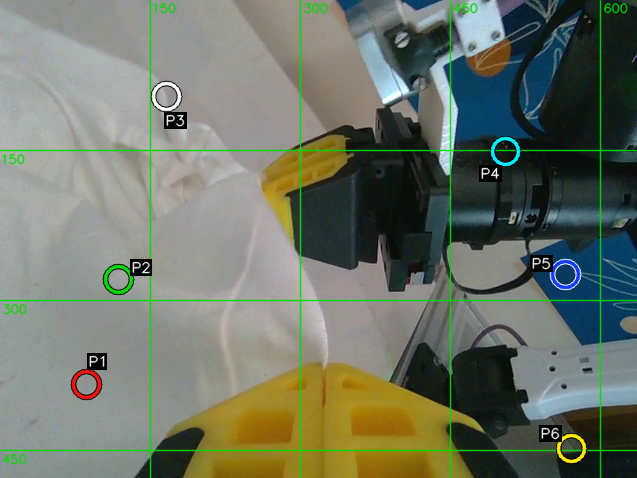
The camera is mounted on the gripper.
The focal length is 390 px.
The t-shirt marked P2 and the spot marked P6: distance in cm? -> The segment joining the t-shirt marked P2 and the spot marked P6 has a length of 87.8 centimeters.
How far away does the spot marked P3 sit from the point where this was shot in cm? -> The spot marked P3 has a depth from the camera of 45.6 centimeters.
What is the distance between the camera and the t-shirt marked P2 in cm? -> In this image, the depth of the t-shirt marked P2 is roughly 30.4 centimeters.
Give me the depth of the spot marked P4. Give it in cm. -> The estimated depth of the spot marked P4 from the camera is 19.6 centimeters.
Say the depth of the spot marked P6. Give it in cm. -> The z-distance from the camera to the spot marked P6 is 75.6 centimeters.
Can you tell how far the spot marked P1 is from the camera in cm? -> The range from the camera to the spot marked P1 is 27.8 centimeters.
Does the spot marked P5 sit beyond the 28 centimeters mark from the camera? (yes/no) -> Yes
